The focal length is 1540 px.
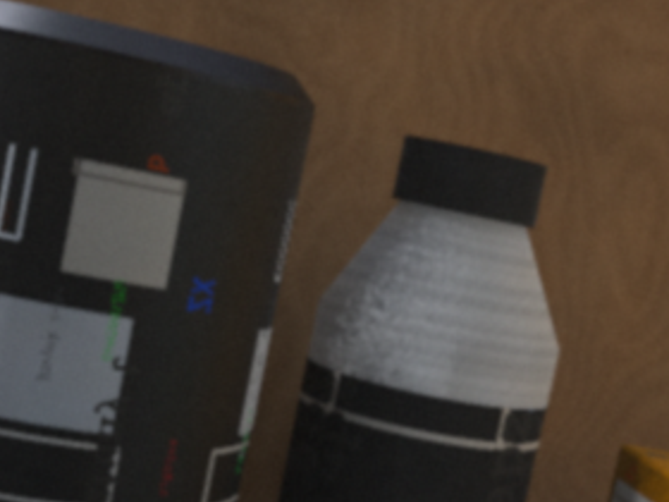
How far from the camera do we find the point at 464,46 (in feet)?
1.208

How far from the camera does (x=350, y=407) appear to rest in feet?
0.979

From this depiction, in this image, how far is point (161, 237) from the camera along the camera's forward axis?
23.1 cm

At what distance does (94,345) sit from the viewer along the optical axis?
0.751 feet

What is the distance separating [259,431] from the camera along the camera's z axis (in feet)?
1.162

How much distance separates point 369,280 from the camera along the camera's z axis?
0.995ft

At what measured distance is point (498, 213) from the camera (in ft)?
0.994

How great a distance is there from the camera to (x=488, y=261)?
30.1 centimetres
